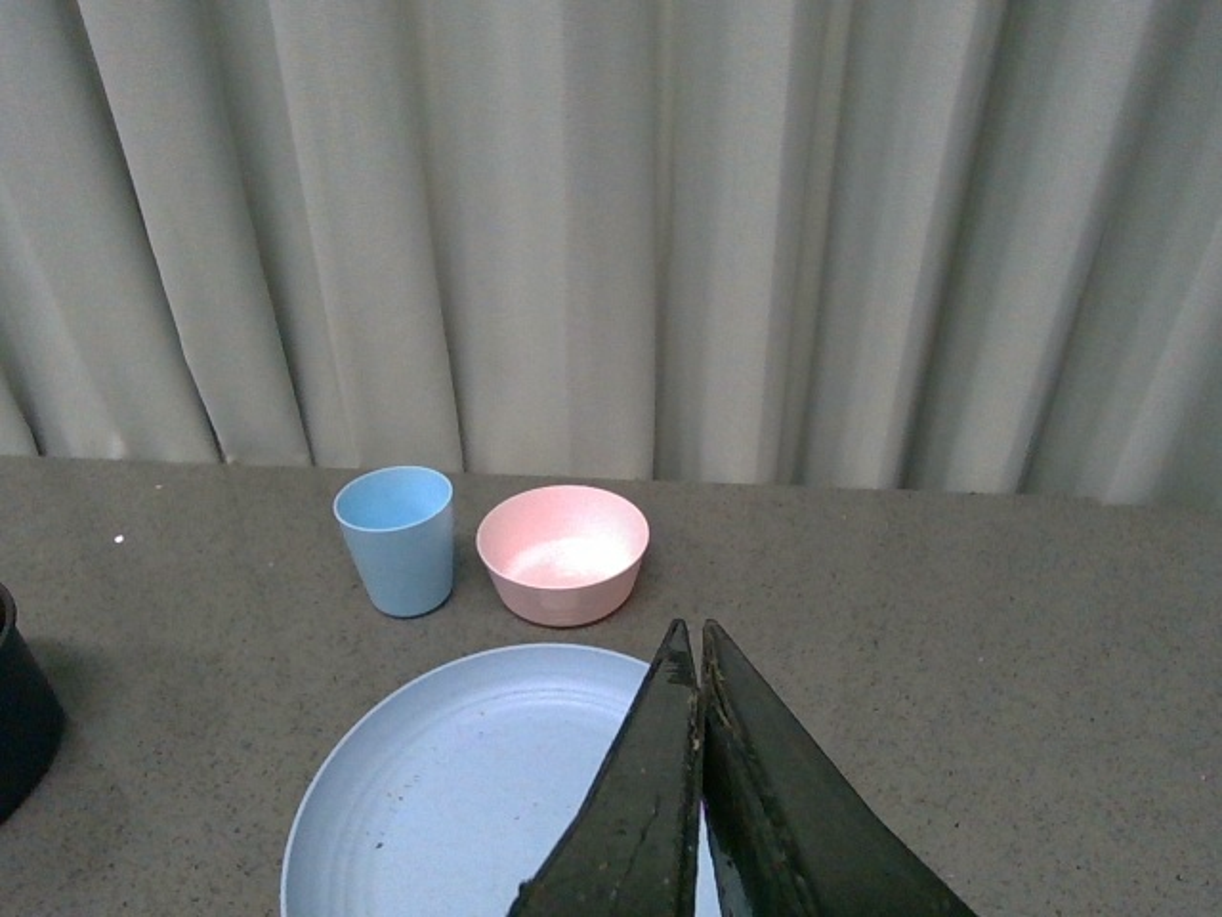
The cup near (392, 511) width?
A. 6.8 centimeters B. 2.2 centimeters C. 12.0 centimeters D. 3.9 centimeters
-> A
